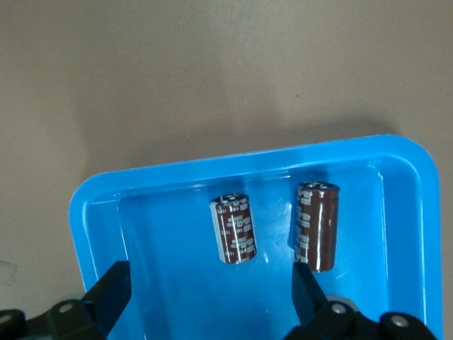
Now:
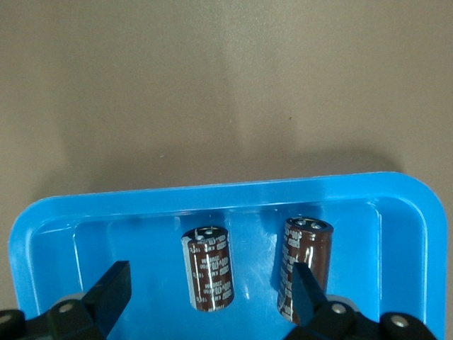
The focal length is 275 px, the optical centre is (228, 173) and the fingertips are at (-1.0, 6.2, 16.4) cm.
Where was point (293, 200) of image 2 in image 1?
[302, 164]
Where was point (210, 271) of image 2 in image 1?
[235, 228]
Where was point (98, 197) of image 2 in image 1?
[139, 170]
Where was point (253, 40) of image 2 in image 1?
[261, 29]
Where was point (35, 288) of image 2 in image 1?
[91, 251]
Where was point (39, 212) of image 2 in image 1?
[90, 187]
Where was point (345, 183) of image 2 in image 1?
[347, 147]
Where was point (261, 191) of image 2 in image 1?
[274, 158]
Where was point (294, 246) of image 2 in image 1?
[306, 203]
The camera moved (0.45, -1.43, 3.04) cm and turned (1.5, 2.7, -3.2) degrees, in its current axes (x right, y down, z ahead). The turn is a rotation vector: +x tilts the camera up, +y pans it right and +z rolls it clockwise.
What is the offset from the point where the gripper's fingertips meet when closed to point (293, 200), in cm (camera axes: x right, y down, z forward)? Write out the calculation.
In image 1: (302, 164)
Lens distortion: small
Without the rotation = (302, 164) rotated by (-1.5, -2.7, 3.2) degrees = (288, 175)
Parallax in y = 175 - 200 = -25 px
Pixels from centre = 175 - 173 = 2 px
Depth = (focal length × move down - pixels from centre × move ahead) / parallax = (275 × (-1.43) - 2 × 3.04) / (-25) = (-393.25 - 6.08) / (-25) = -399.33 / (-25) = 16.0 cm
Right of the camera = (x - centre x) × depth / focal length = (293 - 228) × 16.0 / 275 = 3.8 cm
Down from the camera = (y - centre y) × depth / focal length = (200 - 173) × 16.0 / 275 = 1.6 cm
From the fingertips = (right, down, depth) - fingertips = (3.8, 1.6, 16.0) - (-1.0, 6.2, 16.4) = (4.8, -4.6, -0.4) cm
Between the fingers? no
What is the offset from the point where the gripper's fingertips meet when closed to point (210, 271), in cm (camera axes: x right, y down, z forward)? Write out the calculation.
In image 1: (235, 228)
Lens distortion: small
Without the rotation = (235, 228) rotated by (-1.5, -2.7, 3.2) degrees = (219, 235)
Parallax in y = 235 - 271 = -36 px
Pixels from centre = 235 - 173 = 62 px
Depth = (focal length × move down - pixels from centre × move ahead) / parallax = (275 × (-1.43) - 62 × 3.04) / (-36) = (-393.25 - 188.48) / (-36) = -581.73 / (-36) = 16.2 cm
Right of the camera = (x - centre x) × depth / focal length = (210 - 228) × 16.2 / 275 = -1.1 cm
Down from the camera = (y - centre y) × depth / focal length = (271 - 173) × 16.2 / 275 = 5.8 cm
From the fingertips = (right, down, depth) - fingertips = (-1.1, 5.8, 16.2) - (-1.0, 6.2, 16.4) = (-0.1, -0.4, -0.2) cm
Between the fingers? yes
